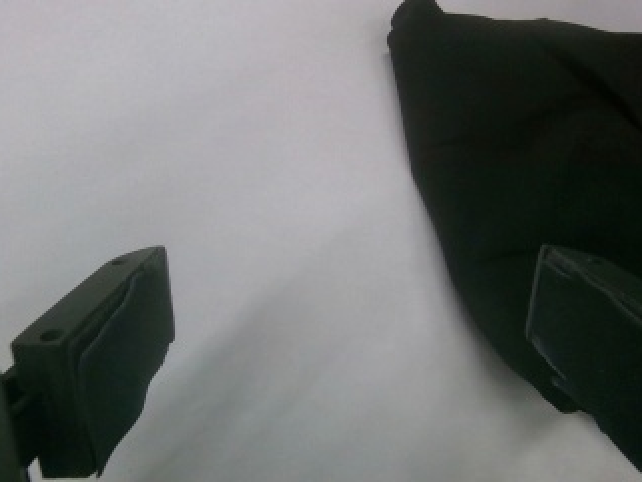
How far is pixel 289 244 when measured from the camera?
16.1cm

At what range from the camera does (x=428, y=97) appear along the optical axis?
0.20 metres

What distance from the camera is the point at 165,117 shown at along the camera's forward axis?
17.8 centimetres

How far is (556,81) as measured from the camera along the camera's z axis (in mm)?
208

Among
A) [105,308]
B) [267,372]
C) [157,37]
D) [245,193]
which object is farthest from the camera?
[157,37]

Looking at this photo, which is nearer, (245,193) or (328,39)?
(245,193)

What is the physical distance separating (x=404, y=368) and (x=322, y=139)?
0.10m

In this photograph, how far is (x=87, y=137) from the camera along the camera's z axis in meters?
0.17

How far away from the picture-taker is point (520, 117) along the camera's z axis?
0.19 meters

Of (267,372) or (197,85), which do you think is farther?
(197,85)

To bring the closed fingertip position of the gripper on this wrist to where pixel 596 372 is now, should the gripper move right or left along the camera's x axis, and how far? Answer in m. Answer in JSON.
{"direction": "right", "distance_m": 0.041}

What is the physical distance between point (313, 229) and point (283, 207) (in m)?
0.01

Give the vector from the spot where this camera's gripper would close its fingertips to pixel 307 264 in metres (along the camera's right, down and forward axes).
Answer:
(-0.011, 0.001, 0.045)

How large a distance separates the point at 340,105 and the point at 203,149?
0.221 feet

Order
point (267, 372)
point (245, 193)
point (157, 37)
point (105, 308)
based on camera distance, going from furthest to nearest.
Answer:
point (157, 37)
point (245, 193)
point (267, 372)
point (105, 308)

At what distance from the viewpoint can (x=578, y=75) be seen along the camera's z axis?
8.35 inches

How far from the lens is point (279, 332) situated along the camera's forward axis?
0.474ft

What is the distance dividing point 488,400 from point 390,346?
3.7 cm

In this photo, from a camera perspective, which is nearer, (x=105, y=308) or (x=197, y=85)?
(x=105, y=308)

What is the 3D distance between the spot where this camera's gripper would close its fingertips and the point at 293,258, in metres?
0.05

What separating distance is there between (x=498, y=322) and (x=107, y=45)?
0.20 metres

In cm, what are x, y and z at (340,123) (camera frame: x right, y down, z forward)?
(0.8, -5.3, 19.6)

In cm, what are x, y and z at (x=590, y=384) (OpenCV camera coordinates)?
(4.7, 2.5, 7.7)

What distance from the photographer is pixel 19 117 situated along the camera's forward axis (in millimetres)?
163

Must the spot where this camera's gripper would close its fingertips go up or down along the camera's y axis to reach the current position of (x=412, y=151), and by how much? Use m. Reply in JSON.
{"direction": "up", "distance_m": 0.046}

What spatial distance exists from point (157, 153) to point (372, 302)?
0.10 metres

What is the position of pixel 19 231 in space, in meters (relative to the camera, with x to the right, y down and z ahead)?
(-0.102, -0.003, 0.142)
